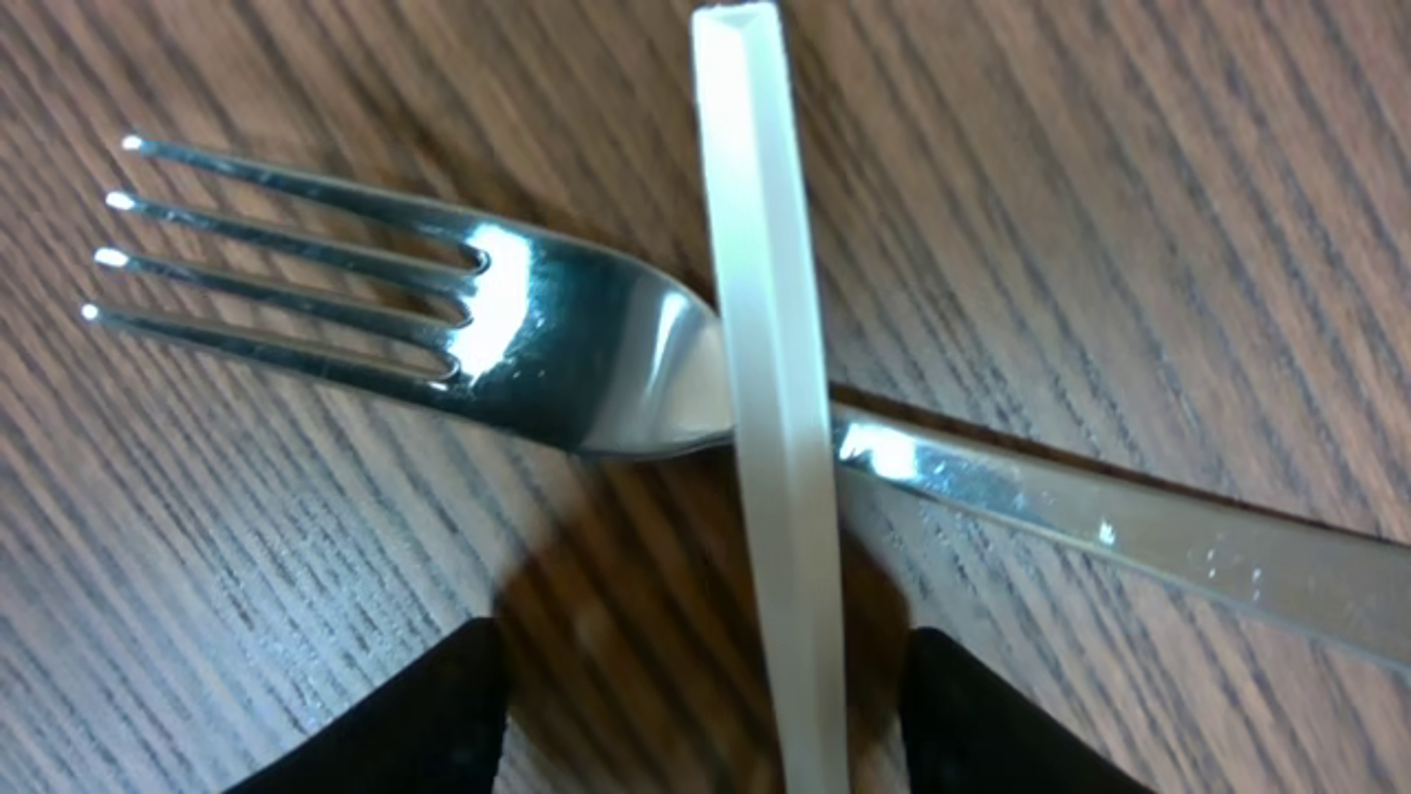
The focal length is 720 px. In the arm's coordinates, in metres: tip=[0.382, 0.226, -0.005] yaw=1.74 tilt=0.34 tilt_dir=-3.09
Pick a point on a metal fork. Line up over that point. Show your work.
Metal fork: pixel (580, 351)
Going straight down, the gripper lands at: (701, 645)
Error right in the image ≈ -0.015 m
Error up in the image ≈ 0.040 m
Image right, in the arm's axes = (cos(yaw), sin(yaw)) = (cos(1.74), sin(1.74)) = (-0.168, 0.986)
Image up, in the arm's axes = (-sin(yaw), cos(yaw)) = (-0.986, -0.168)
Move = error right × image right + error up × image up = -0.015 × (-0.168, 0.986) + 0.040 × (-0.986, -0.168) = (-0.037, -0.022) m
Target = tip + move = (0.382, 0.226) + (-0.037, -0.022) = (0.345, 0.204) m
Length of the move = √((-0.037)² + (-0.022)²) = 0.043 m
Already lined up (within 0.02 m)? 0.043 ≥ 0.02, so no
